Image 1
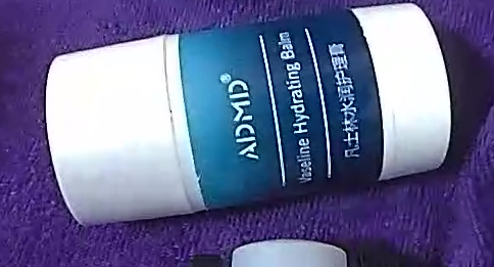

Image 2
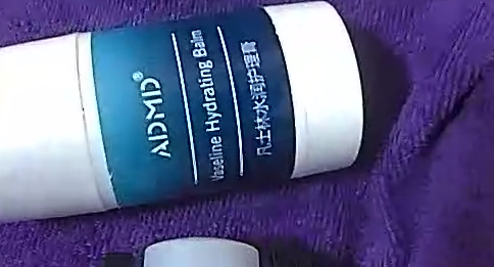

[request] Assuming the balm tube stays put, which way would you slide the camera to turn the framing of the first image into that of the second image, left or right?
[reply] Right
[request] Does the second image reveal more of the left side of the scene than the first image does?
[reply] No
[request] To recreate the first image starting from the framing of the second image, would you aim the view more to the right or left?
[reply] Left
